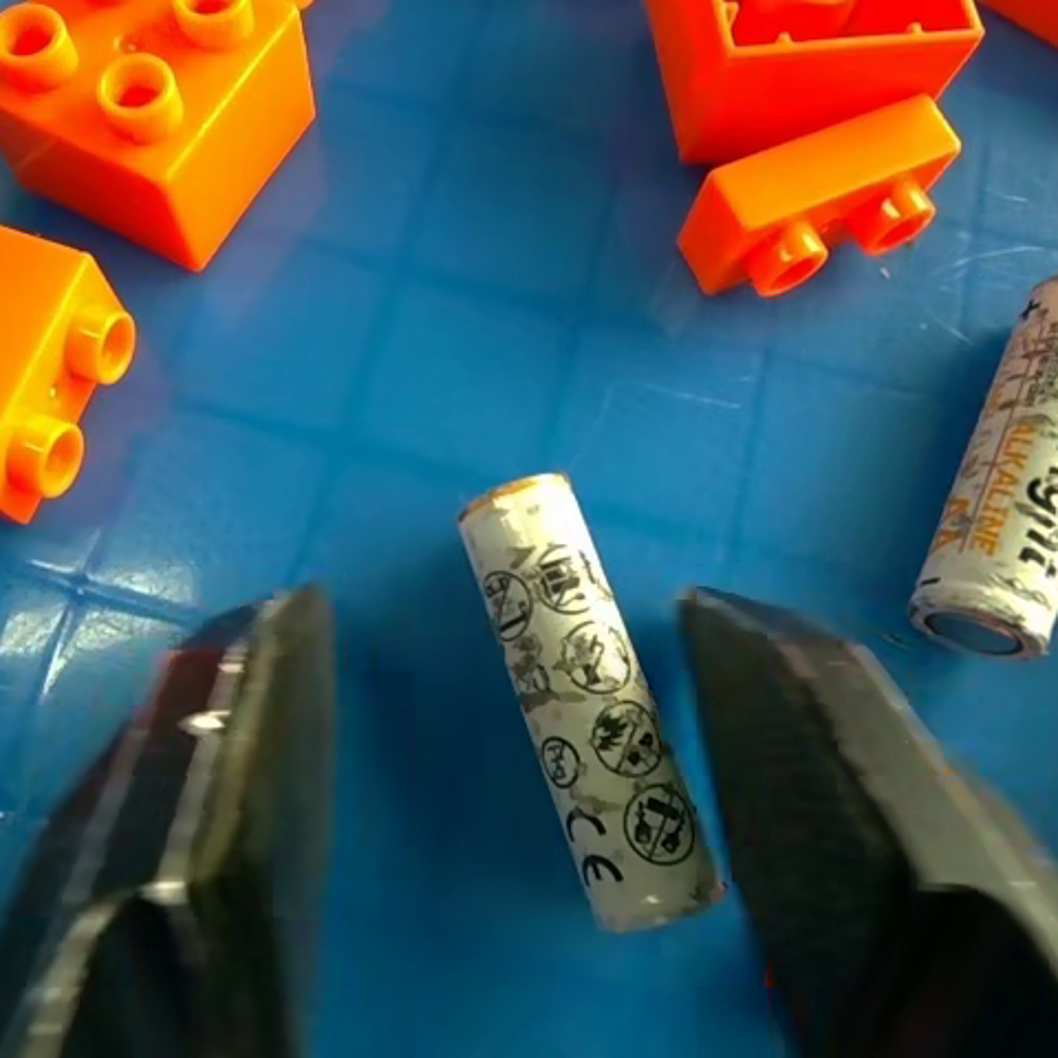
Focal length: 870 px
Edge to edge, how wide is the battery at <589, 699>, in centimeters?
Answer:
1.3
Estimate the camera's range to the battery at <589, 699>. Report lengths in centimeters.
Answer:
8.8
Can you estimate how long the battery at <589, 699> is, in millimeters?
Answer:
46
